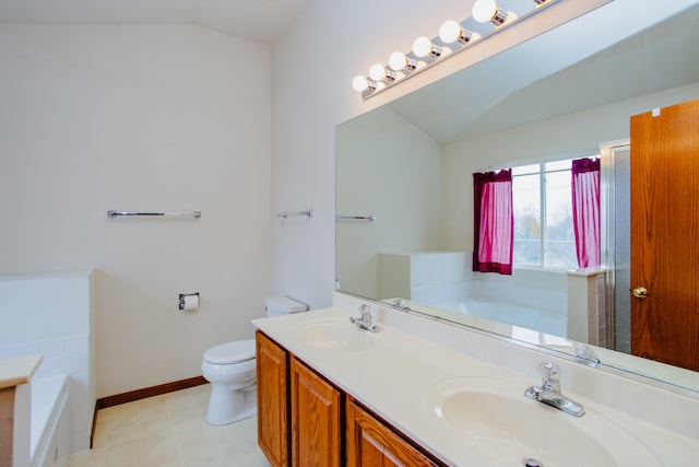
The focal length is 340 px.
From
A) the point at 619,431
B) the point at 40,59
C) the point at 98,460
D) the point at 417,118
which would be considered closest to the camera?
the point at 619,431

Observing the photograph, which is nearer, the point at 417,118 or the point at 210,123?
the point at 417,118

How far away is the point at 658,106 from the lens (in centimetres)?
87

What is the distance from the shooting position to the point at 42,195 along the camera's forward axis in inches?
89.0

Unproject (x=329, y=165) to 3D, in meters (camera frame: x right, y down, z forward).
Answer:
(-0.13, -0.44, 2.21)

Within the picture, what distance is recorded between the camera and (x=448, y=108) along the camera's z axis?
1.47 meters

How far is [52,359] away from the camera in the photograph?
1.95 m

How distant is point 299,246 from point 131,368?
1.54 m

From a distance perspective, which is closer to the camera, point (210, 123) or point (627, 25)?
point (627, 25)

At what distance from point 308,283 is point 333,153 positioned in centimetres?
94

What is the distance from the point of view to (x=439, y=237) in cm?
150

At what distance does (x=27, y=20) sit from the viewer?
2174 mm

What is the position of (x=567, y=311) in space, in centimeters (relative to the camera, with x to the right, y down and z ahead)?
(66, 24, 104)

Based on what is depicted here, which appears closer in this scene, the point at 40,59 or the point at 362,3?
the point at 362,3

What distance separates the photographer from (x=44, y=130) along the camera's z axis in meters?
2.27

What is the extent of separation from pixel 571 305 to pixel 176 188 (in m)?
2.68

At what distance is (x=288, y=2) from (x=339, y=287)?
2002 mm

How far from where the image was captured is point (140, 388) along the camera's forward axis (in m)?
2.58

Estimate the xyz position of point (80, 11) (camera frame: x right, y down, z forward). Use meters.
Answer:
(-1.70, -1.40, 2.16)

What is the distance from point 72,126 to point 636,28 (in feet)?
9.92

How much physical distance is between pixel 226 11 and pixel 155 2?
0.46 m

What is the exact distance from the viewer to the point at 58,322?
1972mm

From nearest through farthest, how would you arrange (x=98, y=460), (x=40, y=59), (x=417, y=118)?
(x=417, y=118), (x=98, y=460), (x=40, y=59)
